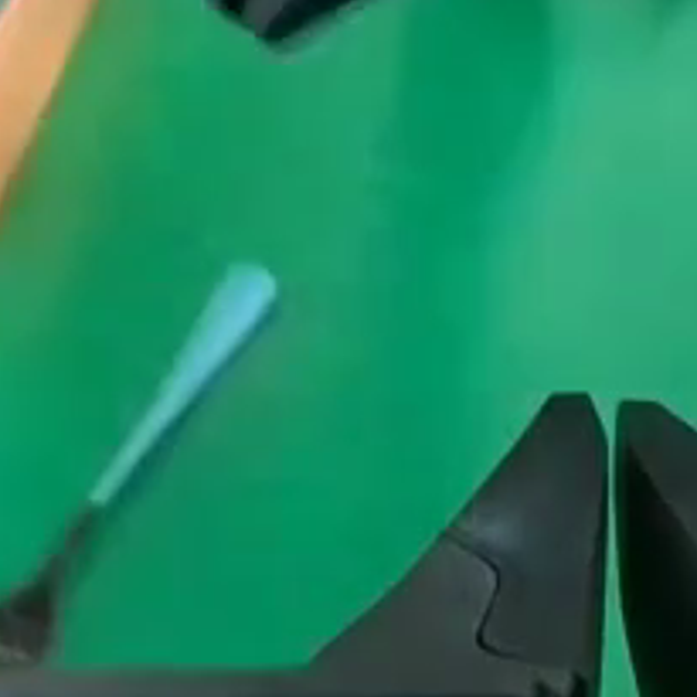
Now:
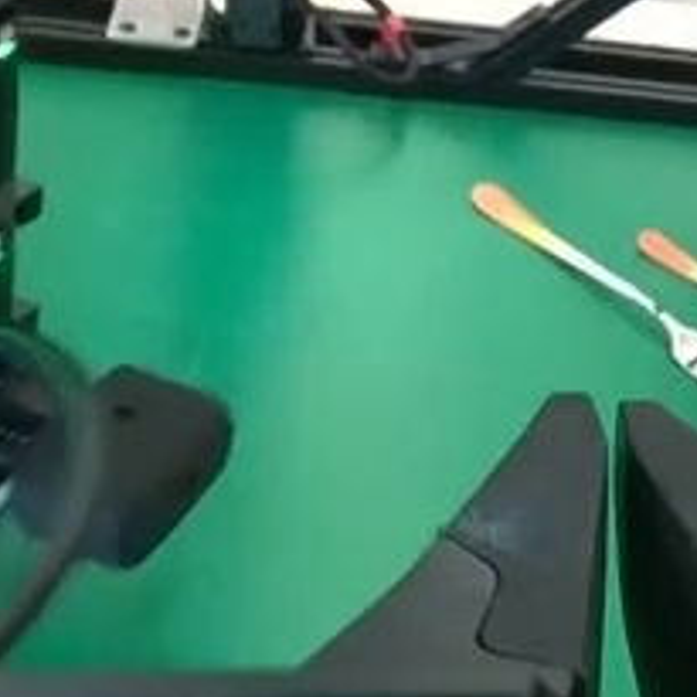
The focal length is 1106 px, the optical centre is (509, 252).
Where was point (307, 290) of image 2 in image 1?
[581, 167]
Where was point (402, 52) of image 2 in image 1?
out of view
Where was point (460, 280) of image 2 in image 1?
out of view
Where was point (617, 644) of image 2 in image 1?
on the gripper
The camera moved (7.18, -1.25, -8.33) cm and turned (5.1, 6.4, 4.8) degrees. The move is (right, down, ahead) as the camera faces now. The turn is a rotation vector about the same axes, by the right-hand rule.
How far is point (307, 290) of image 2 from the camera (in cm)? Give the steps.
Same point in image 1: (581, 167)
Lens distortion: small
With the camera's turn undone = (581, 167) rotated by (-5.1, -6.4, -4.8) degrees = (454, 265)
Shift in x = 454 − 307 = 147 px
Pixels from centre = 454 − 509 = -55 px
Depth = (focal length × move right − pixels from centre × move ahead) / shift = (1106 × 7.18 − (-55) × (-8.33)) / 147 = (7941.08 − 458.15) / 147 = 7482.93 / 147 = 50.9 cm
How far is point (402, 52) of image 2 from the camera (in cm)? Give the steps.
Same point in image 1: out of view, so can't triangulate
Estimated depth ≈ 65.0 cm
